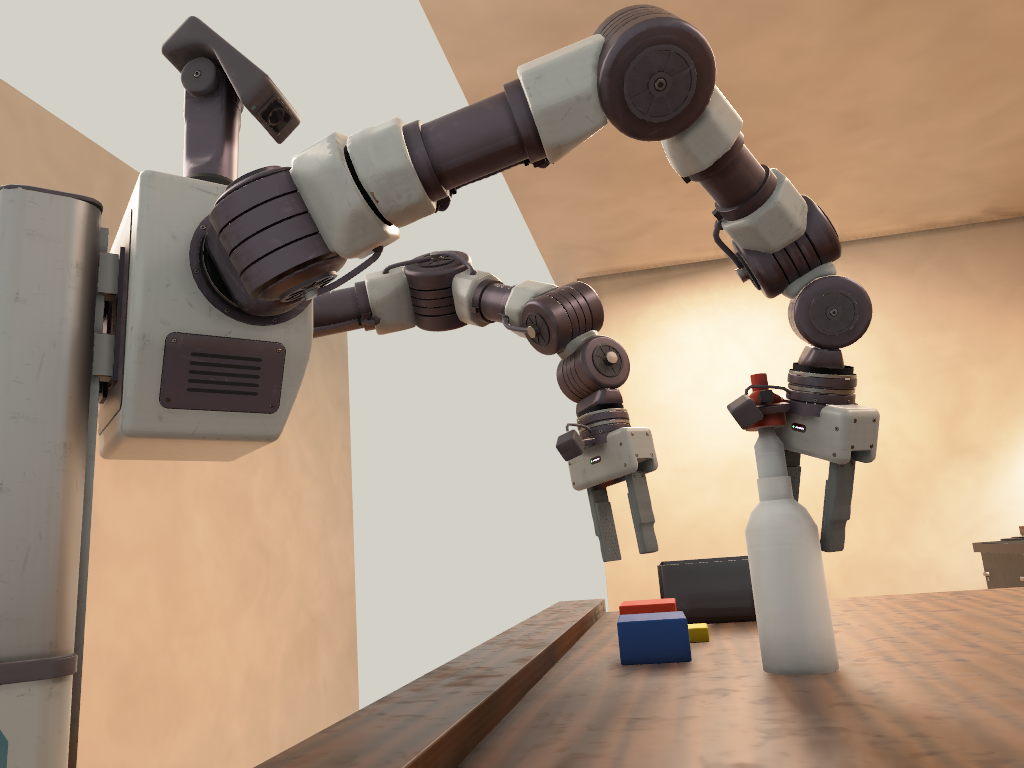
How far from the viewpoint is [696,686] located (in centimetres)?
68.9

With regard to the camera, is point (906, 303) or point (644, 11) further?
point (906, 303)

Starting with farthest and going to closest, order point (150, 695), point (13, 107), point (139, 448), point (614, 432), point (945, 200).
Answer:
point (945, 200) → point (150, 695) → point (13, 107) → point (614, 432) → point (139, 448)

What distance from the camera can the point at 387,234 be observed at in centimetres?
68.9

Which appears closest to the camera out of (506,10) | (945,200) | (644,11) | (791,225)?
(644,11)

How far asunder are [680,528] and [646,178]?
82.73 inches

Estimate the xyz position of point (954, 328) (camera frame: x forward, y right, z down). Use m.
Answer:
(4.576, 2.595, -0.325)

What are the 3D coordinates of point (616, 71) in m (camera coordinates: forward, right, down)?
(0.622, 0.083, -0.249)

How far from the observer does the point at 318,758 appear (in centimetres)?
43.2

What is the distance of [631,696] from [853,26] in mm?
2790

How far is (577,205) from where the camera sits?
13.144 feet

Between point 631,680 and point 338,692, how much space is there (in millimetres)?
4417

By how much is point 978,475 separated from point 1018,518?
298 mm

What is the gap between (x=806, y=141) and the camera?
3524 mm

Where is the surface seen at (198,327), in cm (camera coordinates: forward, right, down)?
(74.4, -29.9, -5.4)

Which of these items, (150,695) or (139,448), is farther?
(150,695)

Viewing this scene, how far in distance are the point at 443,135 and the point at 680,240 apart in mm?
4110

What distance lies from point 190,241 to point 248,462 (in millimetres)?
3447

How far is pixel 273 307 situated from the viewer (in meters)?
0.754

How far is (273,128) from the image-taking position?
92.4 centimetres

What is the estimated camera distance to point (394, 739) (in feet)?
1.523

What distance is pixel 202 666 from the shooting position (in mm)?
3427

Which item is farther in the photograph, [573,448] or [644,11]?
[573,448]
